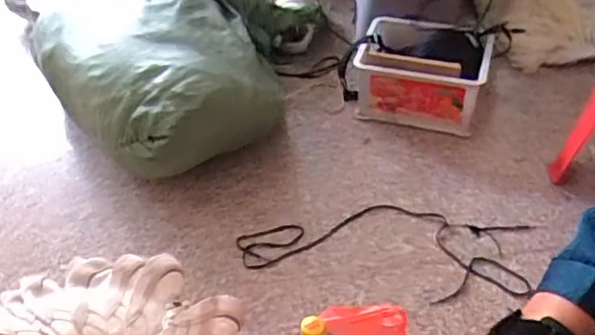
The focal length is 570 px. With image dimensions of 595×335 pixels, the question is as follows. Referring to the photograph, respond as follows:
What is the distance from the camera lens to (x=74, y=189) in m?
1.205

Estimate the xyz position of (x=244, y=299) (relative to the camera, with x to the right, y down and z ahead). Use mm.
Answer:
(-94, 233, 1003)

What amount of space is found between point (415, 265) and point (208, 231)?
0.405 meters

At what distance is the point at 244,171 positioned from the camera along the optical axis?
1247 mm

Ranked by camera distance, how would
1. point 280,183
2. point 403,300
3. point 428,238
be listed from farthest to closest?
point 280,183, point 428,238, point 403,300

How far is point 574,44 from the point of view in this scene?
1531 millimetres

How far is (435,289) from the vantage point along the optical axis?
39.28 inches

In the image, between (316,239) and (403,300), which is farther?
(316,239)

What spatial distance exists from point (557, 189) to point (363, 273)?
461mm

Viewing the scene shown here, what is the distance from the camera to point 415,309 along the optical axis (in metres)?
0.972

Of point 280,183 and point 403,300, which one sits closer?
point 403,300

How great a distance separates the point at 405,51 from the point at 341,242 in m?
0.480

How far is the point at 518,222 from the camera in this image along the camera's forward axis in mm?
1122

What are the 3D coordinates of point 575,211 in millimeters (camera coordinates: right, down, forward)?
(551, 88, 1129)

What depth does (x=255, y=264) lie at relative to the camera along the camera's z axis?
105.6 centimetres

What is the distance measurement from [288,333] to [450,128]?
0.641 m

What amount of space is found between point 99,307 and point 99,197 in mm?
391

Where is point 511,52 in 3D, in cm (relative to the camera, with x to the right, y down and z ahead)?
(56.3, -30.3, 150.2)

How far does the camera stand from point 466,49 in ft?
4.182

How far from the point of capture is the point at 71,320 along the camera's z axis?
83.1 cm

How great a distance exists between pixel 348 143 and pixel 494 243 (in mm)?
392

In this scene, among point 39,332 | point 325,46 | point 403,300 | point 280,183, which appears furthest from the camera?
point 325,46
